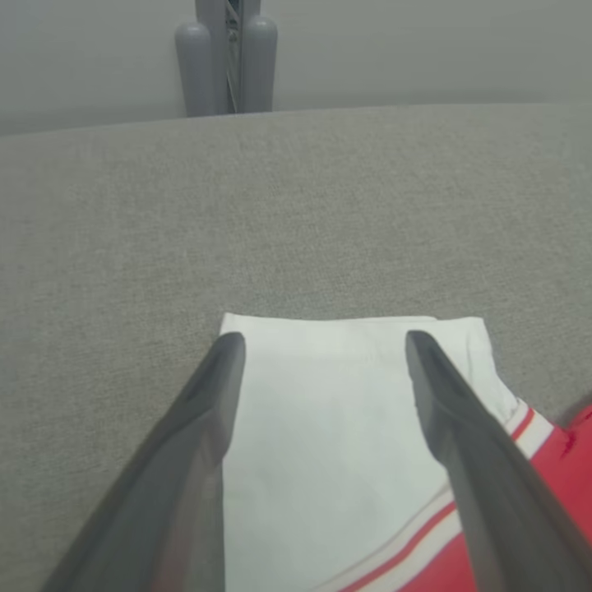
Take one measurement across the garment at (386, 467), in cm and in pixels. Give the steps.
Physical size ≈ 10.0 cm
Endpoints: (386, 318), (387, 553)
Size in pixels = sqrt((387 - 386)^2 + (553 - 318)^2) = 235 px
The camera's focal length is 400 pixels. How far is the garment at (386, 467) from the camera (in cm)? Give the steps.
Depth = focal length * physical size / size in pixels = 400 * 10.0 / 235 = 17.0 cm
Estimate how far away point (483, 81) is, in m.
0.610
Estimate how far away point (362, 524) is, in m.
0.159
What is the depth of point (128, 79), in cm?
45.3
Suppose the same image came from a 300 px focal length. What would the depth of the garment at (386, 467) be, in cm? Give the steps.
Depth = focal length * physical size / size in pixels = 300 * 10.0 / 235 = 12.8 cm
